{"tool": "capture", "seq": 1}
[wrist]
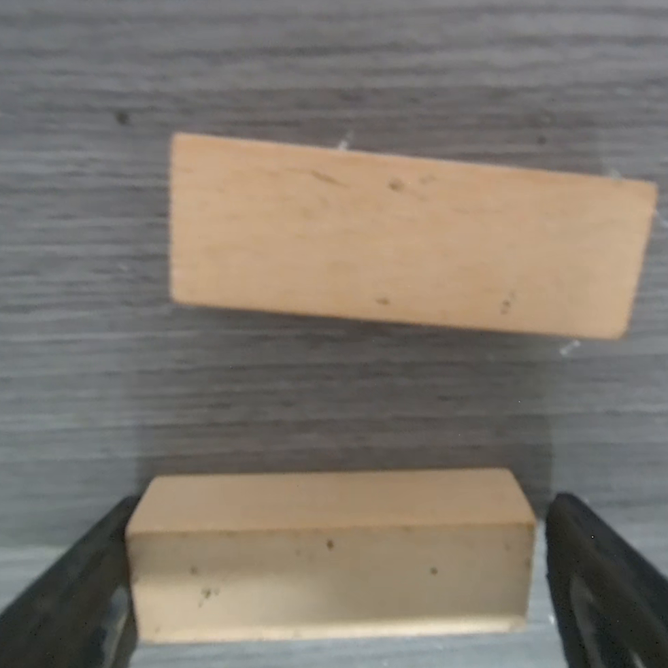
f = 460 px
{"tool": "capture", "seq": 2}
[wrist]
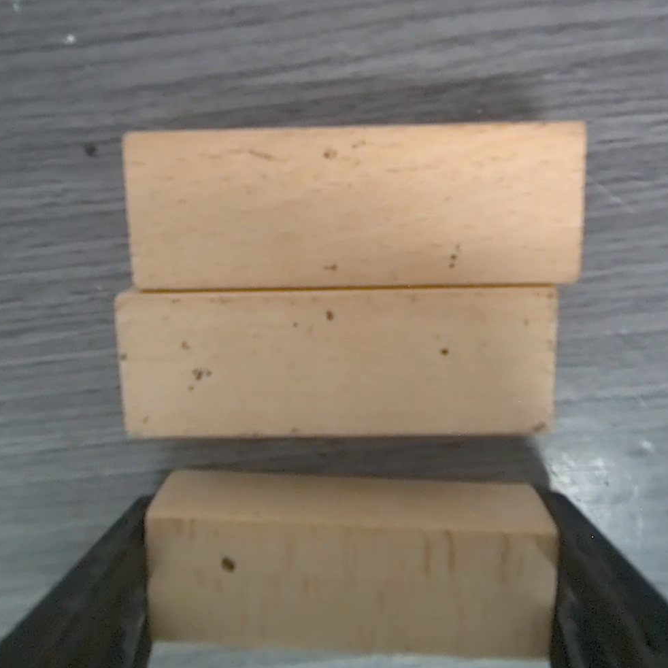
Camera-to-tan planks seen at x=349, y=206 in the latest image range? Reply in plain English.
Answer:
Maybe 0.073 metres.
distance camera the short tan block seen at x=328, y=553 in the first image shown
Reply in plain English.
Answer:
0.080 metres.
